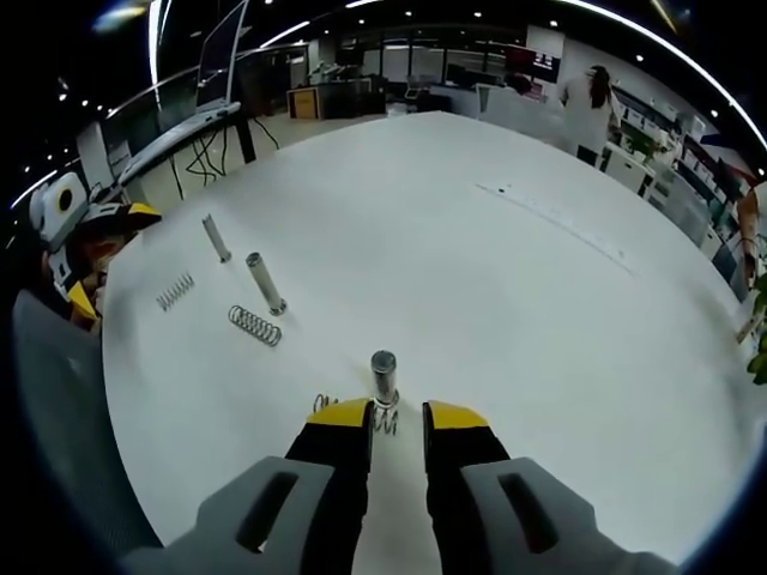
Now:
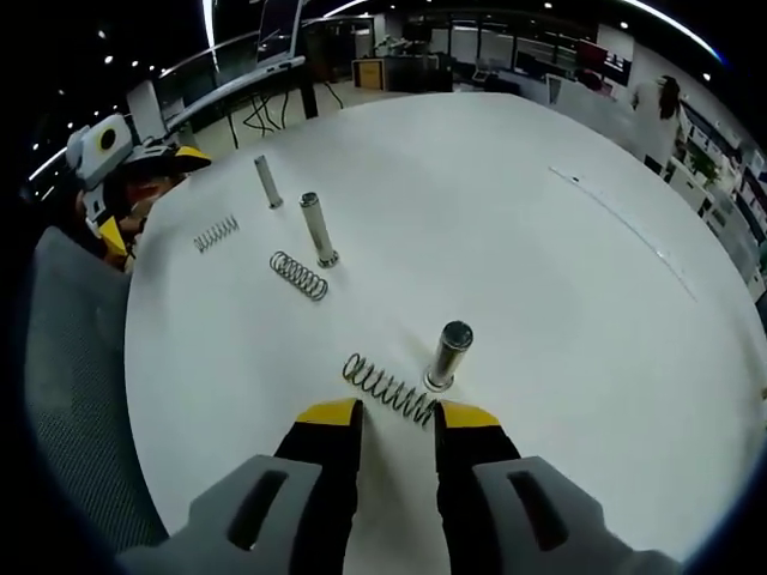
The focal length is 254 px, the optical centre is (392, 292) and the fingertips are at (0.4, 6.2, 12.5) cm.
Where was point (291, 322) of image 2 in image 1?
[255, 369]
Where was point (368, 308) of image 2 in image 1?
[318, 347]
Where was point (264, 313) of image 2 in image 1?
[229, 363]
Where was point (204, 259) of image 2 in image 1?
[168, 317]
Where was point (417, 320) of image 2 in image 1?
[362, 350]
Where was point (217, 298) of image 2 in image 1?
[186, 354]
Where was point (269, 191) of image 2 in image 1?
[217, 247]
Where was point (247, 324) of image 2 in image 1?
[217, 374]
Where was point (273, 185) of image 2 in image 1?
[221, 240]
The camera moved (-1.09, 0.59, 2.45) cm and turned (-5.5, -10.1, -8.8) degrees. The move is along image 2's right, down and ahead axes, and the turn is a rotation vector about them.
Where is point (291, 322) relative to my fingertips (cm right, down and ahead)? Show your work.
Same point in image 1: (255, 369)
Lens distortion: too large to triangulate
Depth by eye ≈ 16.0 cm
Right of the camera ≈ -6.8 cm
Down from the camera ≈ 2.0 cm
Offset = (right, down, depth) - fingertips = (-6.8, 2.0, 16.0) - (0.4, 6.2, 12.5) = (-7.2, -4.2, 3.5) cm
If I closed now, would that point be between the fingertips? no
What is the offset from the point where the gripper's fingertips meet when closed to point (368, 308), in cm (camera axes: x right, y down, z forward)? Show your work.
Same point in image 1: (318, 347)
Lens distortion: small
With the camera's turn undone = (318, 347) rotated by (5.5, 10.1, 8.8) degrees = (360, 312)
Shift in x = 360 - 368 = -8 px, too small to triangulate
Depth by eye ≈ 16.5 cm
Right of the camera = (x - centre x) * depth / focal length = (368 - 392) * 16.5 / 254 = -1.6 cm
Down from the camera = (y - centre y) * depth / focal length = (308 - 292) * 16.5 / 254 = 1.0 cm
Offset = (right, down, depth) - fingertips = (-1.6, 1.0, 16.5) - (0.4, 6.2, 12.5) = (-2.0, -5.2, 4.0) cm
If I closed now, would that point be between the fingertips? no
